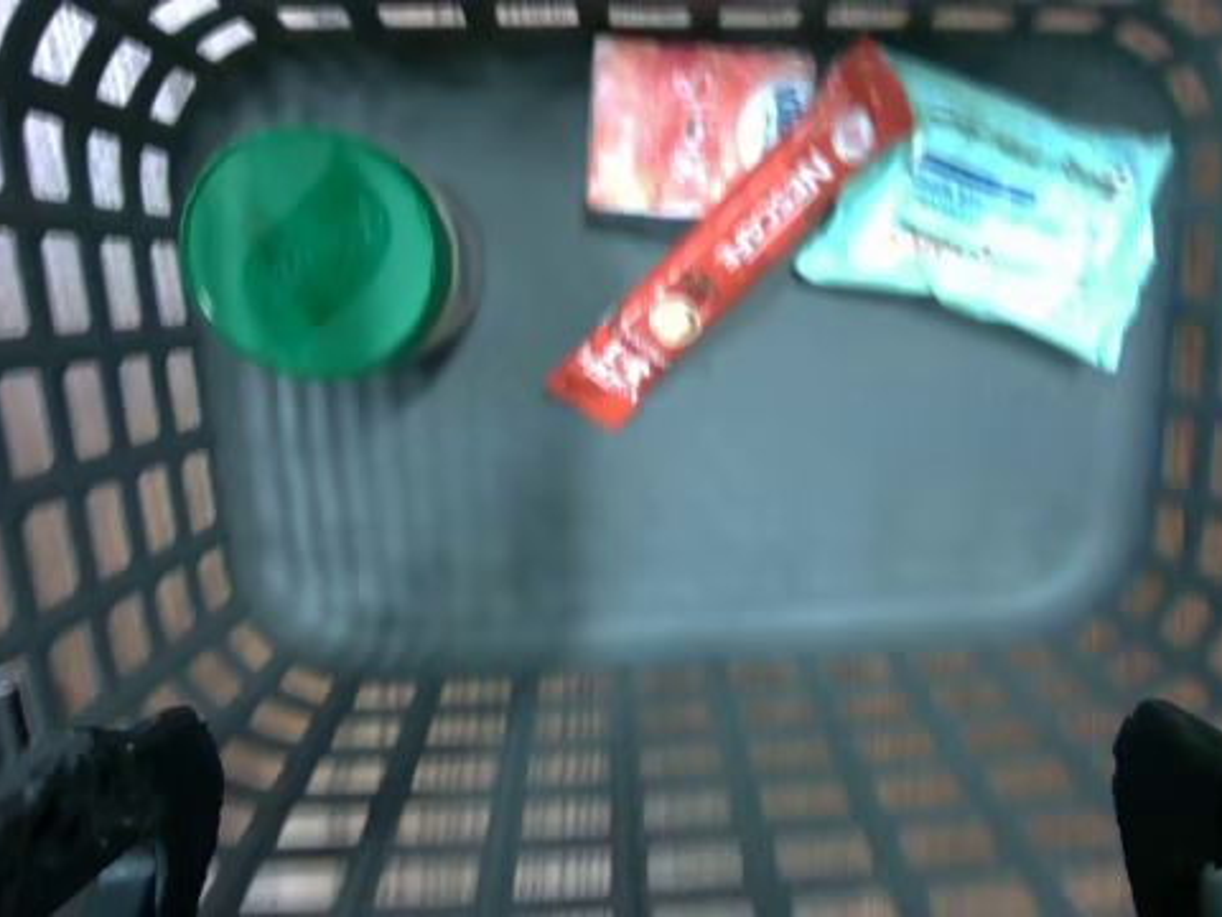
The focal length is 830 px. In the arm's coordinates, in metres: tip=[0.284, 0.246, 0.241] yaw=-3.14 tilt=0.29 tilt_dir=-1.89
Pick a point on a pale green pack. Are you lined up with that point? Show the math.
Pale green pack: at (994, 217)
Where the gripper would land: (628, 443)
Gap right in the image: about 0.126 m
Gap up in the image: about 0.083 m
Image right, in the arm's axes = (cos(yaw), sin(yaw)) = (cos(-3.14), sin(-3.14)) = (-1.000, -0.002)
Image up, in the arm's axes = (-sin(yaw), cos(yaw)) = (0.002, -1.000)
Move = gap right * image right + gap up * image up = 0.126 * (-1.000, -0.002) + 0.083 * (0.002, -1.000) = (-0.126, -0.083) m
Goal = tip + move = (0.284, 0.246) + (-0.126, -0.083) = (0.158, 0.163) m
Length of the move = sqrt((-0.126)^2 + (-0.083)^2) = 0.151 m
Lined up (within 0.02 m)? 0.151 >= 0.02, so no
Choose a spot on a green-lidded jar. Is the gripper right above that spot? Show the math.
Green-lidded jar: at (319, 250)
Where the gripper would land: (628, 443)
Gap right in the image: about -0.084 m
Gap up in the image: about 0.064 m
Image right, in the arm's axes = (cos(yaw), sin(yaw)) = (cos(-3.14), sin(-3.14)) = (-1.000, -0.002)
Image up, in the arm's axes = (-sin(yaw), cos(yaw)) = (0.002, -1.000)
Move = gap right * image right + gap up * image up = -0.084 * (-1.000, -0.002) + 0.064 * (0.002, -1.000) = (0.084, -0.064) m
Goal = tip + move = (0.284, 0.246) + (0.084, -0.064) = (0.368, 0.182) m
Length of the move = sqrt(0.084^2 + (-0.064)^2) = 0.106 m
Lined up (within 0.02 m)? 0.106 >= 0.02, so no
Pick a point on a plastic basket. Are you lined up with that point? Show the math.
Plastic basket: at (813, 780)
Where the gripper would land: (628, 443)
Gap right in the image: about 0.056 m
Gap up in the image: about -0.095 m
Image right, in the arm's axes = (cos(yaw), sin(yaw)) = (cos(-3.14), sin(-3.14)) = (-1.000, -0.002)
Image up, in the arm's axes = (-sin(yaw), cos(yaw)) = (0.002, -1.000)
Move = gap right * image right + gap up * image up = 0.056 * (-1.000, -0.002) + (-0.095) * (0.002, -1.000) = (-0.056, 0.095) m
Goal = tip + move = (0.284, 0.246) + (-0.056, 0.095) = (0.228, 0.341) m
Length of the move = sqrt((-0.056)^2 + 0.095^2) = 0.110 m
Lined up (within 0.02 m)? 0.110 >= 0.02, so no
